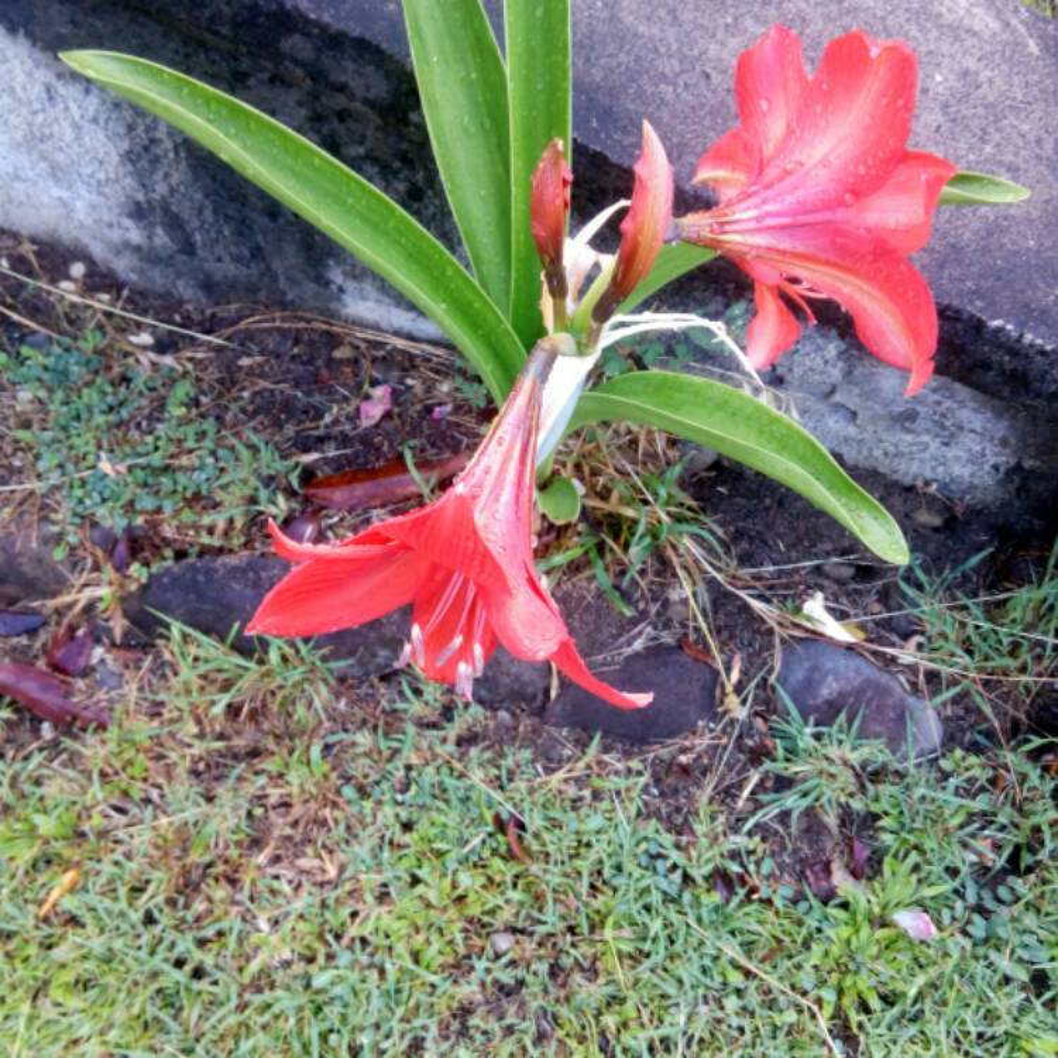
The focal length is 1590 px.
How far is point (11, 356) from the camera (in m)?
1.024
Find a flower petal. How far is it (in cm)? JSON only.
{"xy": [864, 289], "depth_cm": 65.8}
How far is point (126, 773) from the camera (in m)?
0.929
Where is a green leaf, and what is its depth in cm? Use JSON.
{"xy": [325, 203], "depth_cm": 72.1}
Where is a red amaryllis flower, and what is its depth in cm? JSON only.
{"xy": [447, 566], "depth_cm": 61.1}
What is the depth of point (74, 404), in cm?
100.4
